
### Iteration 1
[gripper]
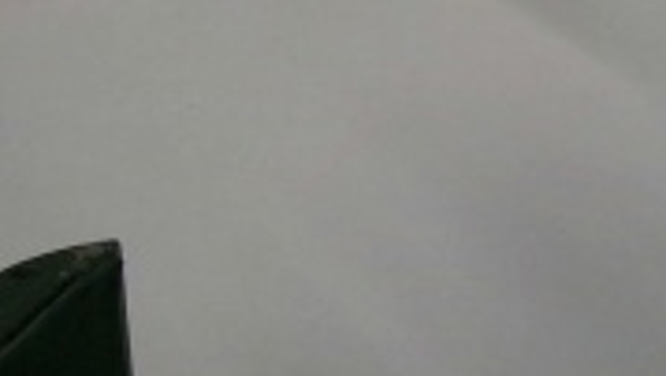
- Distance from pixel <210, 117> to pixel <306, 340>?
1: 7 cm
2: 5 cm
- 1
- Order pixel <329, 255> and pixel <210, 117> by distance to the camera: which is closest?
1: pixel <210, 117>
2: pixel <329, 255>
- 2
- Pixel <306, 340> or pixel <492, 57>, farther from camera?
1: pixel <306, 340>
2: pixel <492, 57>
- 2

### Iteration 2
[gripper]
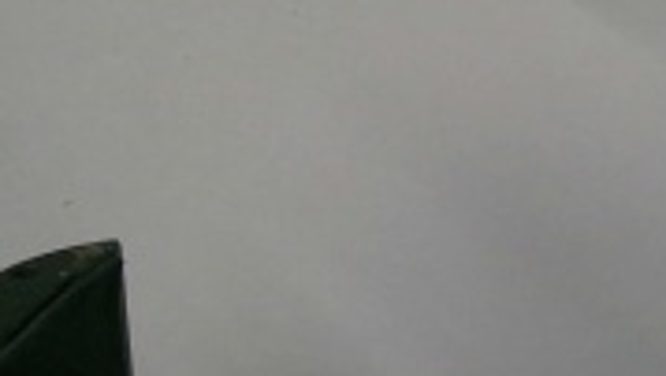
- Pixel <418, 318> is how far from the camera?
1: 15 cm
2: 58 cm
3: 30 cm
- 1
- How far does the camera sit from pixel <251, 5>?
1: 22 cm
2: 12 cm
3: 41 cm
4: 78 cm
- 1
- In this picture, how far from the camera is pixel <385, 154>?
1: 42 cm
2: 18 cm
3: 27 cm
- 2

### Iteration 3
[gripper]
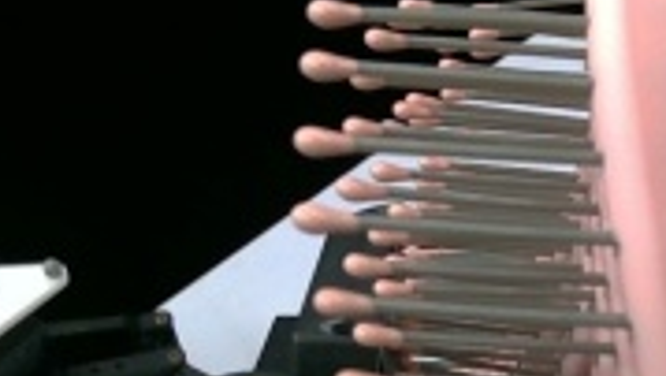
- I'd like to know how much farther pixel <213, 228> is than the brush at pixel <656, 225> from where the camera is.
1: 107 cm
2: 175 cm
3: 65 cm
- 1

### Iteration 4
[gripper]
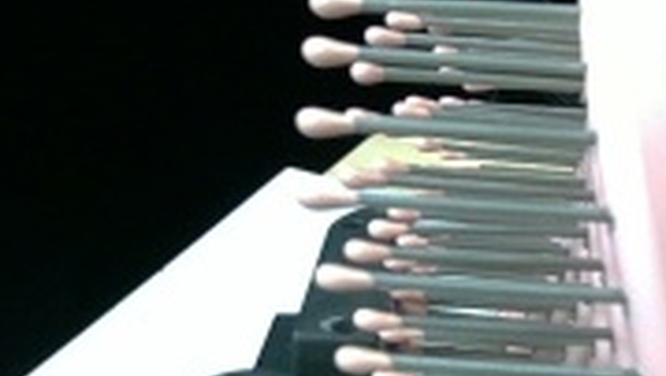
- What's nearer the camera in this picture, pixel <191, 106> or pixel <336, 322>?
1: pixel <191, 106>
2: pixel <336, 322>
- 2
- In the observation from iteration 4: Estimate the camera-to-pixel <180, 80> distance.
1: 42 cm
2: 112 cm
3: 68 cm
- 2

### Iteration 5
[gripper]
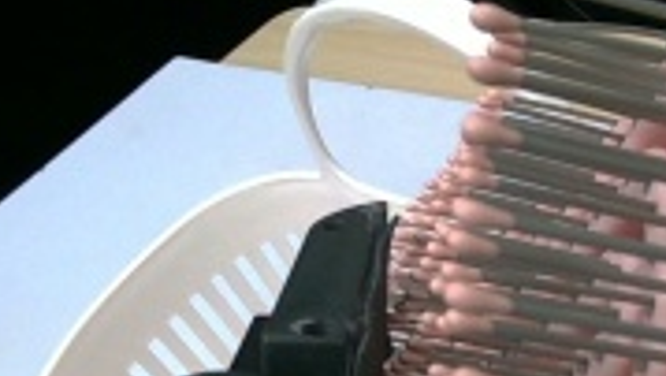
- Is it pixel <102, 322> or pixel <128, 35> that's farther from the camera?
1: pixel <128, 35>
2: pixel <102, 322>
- 1
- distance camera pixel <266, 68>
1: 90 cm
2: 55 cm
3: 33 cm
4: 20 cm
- 2
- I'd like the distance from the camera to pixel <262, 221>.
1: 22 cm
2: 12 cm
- 1
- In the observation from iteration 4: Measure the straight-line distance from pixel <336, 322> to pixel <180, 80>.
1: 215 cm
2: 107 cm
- 2
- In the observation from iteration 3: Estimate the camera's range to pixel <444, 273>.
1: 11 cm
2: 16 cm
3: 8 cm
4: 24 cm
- 3
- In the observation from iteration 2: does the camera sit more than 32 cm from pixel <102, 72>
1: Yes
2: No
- 2
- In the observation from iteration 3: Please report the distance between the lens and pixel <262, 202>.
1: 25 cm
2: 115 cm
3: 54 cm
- 2
